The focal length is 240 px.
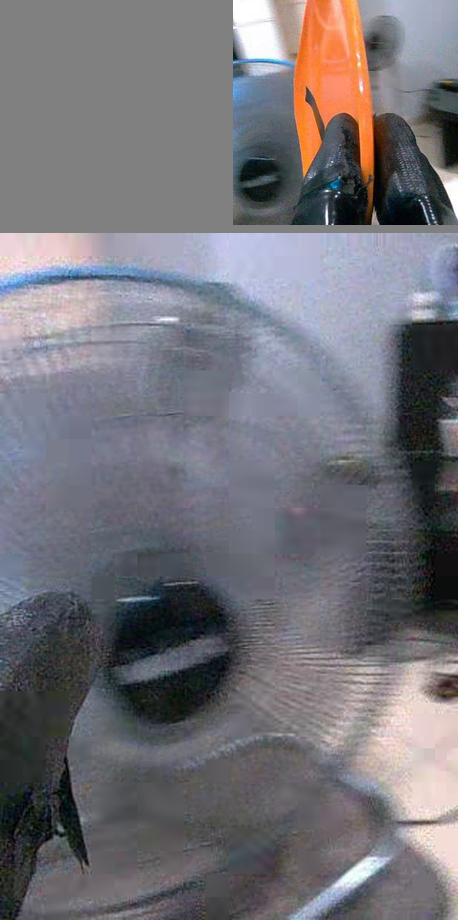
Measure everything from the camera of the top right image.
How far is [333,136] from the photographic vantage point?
0.072 meters

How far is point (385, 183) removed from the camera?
0.210 ft

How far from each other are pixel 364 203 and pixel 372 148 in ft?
0.052

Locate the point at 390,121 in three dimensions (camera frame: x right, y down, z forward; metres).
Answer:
(0.015, 0.003, 0.078)

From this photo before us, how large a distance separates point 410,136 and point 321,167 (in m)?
0.029

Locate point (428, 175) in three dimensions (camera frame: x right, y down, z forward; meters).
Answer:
(0.021, 0.016, 0.061)

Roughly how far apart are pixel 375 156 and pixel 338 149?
0.013 meters

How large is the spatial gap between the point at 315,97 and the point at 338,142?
0.320 ft

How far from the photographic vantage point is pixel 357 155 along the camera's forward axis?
6.8 cm

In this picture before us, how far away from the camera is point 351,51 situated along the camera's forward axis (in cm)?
7.1

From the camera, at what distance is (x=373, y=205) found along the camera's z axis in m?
0.068

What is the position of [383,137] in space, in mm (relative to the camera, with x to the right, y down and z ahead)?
(12, 7, 74)

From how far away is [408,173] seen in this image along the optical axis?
0.200ft

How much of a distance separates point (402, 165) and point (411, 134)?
0.015 m

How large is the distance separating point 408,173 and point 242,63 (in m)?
0.480

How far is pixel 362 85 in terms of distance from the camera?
72 mm

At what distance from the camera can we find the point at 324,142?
7.3cm

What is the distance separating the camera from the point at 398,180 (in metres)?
0.061
